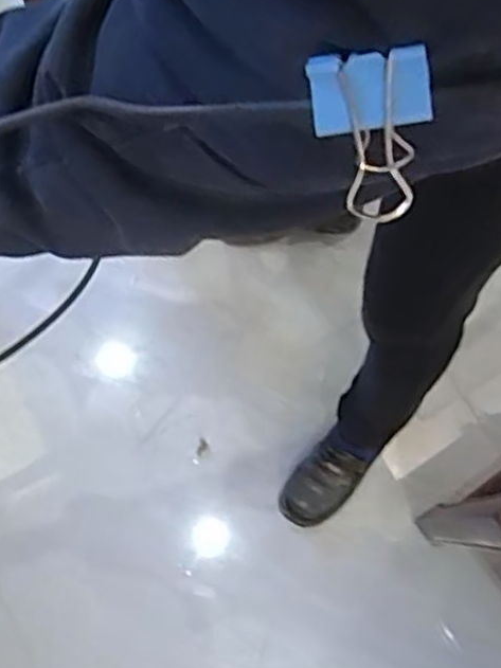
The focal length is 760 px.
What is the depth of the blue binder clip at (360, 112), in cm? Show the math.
Endpoints: (377, 52), (378, 223)
True span: about 3.9 cm
Span in the image = sqrt((378 - 377)^2 + (223 - 52)^2) = 171 px
Distance from the camera = focal length * true span / span in the image = 760 * 3.9 / 171 = 17.3 cm
